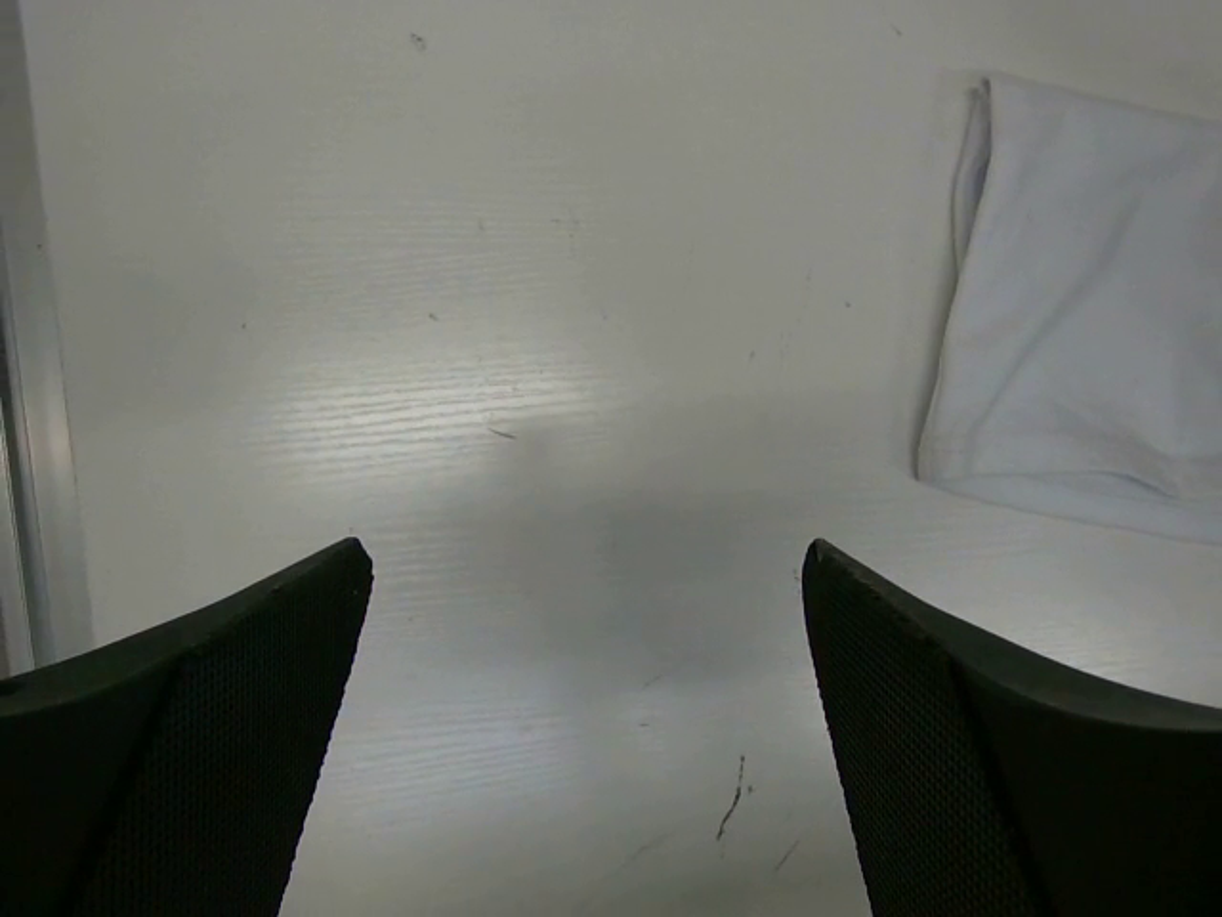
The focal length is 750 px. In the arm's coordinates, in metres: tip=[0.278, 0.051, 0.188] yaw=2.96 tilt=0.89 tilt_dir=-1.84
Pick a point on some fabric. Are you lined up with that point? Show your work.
Fabric: at (1075, 409)
Spot straight below the gripper: (553, 505)
Offset right in the image ~ 0.245 m
Offset up in the image ~ 0.046 m
Image right, in the arm's axes = (cos(yaw), sin(yaw)) = (cos(2.96), sin(2.96)) = (-0.984, 0.181)
Image up, in the arm's axes = (-sin(yaw), cos(yaw)) = (-0.181, -0.984)
Move = offset right * image right + offset up * image up = 0.245 * (-0.984, 0.181) + 0.046 * (-0.181, -0.984) = (-0.249, -0.001) m
Goal = tip + move = (0.278, 0.051) + (-0.249, -0.001) = (0.029, 0.050) m
Length of the move = sqrt((-0.249)**2 + (-0.001)**2) = 0.249 m
Lined up (within 0.02 m)? 0.249 >= 0.02, so no
